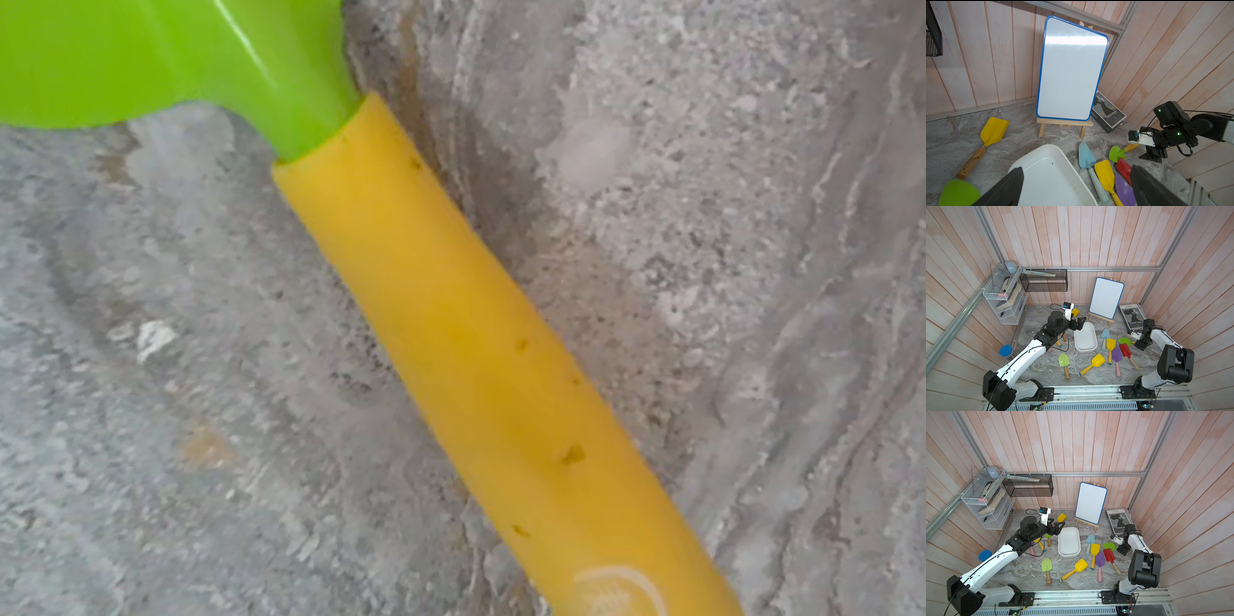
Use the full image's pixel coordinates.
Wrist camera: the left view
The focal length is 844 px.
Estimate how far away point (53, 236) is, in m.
0.114
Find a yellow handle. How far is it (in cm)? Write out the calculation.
Position in the image: (506, 402)
Opposite edges: (450, 460), (581, 370)
Span in the image = √((581 - 450)² + (460 - 370)²) = 159 px
Actual span ≈ 2.2 cm
Distance from the camera = focal length × actual span / span in the image = 844 × 2.2 / 159 = 11.7 cm
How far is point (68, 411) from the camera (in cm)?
12.5
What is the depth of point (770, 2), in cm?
12.9
